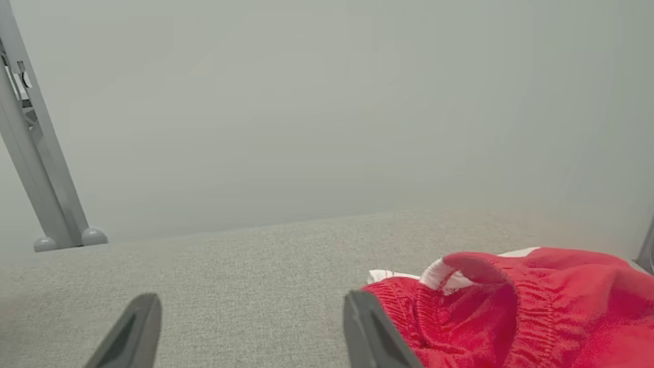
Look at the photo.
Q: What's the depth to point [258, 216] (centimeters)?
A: 72 cm
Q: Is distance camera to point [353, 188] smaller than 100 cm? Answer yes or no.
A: yes
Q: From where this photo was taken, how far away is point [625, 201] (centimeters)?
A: 81 cm
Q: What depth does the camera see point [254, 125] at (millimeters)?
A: 655 mm
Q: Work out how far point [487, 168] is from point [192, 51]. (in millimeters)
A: 464 mm
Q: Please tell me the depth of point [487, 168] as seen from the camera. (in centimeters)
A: 74 cm
